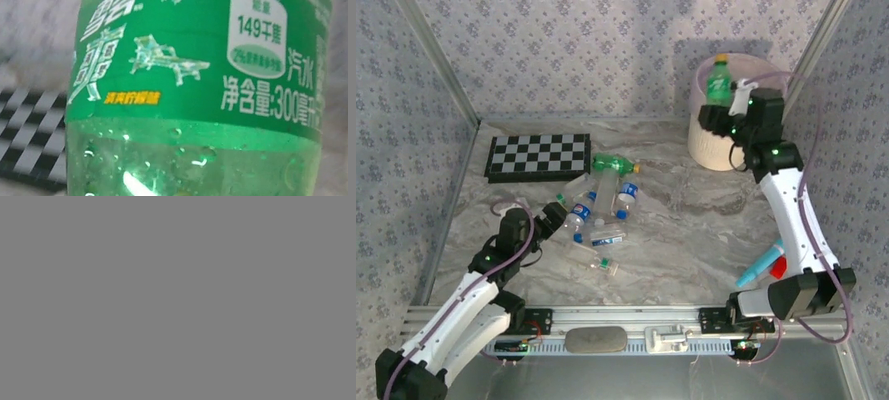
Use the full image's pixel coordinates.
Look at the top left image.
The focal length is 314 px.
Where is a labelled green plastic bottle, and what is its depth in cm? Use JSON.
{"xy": [193, 95], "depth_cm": 6.2}
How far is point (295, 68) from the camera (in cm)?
6.9
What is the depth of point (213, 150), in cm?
6.3
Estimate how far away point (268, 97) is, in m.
0.065
